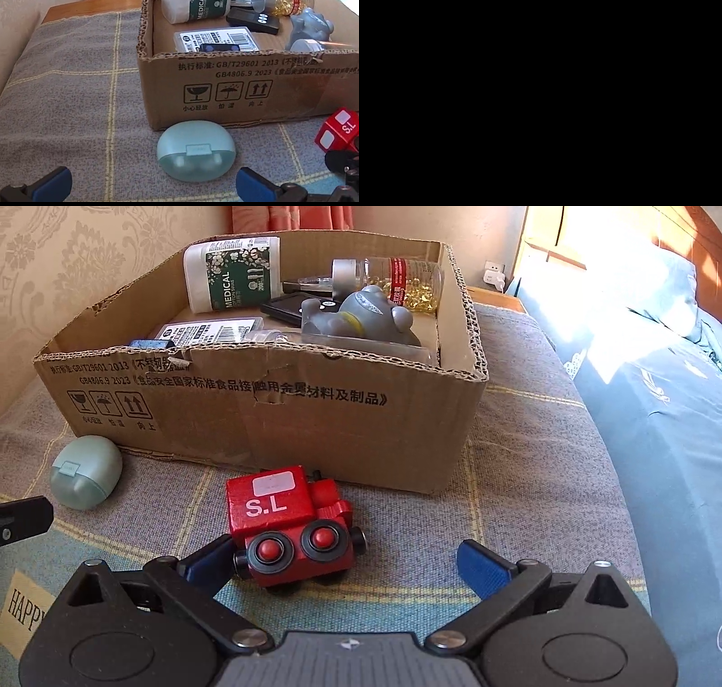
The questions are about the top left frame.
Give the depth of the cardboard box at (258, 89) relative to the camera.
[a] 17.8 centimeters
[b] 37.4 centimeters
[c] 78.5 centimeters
a
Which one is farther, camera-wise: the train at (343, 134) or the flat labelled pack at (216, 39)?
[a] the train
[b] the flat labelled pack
b
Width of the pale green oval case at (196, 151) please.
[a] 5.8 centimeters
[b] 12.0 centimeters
a
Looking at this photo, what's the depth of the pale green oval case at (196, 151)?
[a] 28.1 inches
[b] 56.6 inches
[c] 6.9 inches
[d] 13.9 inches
c
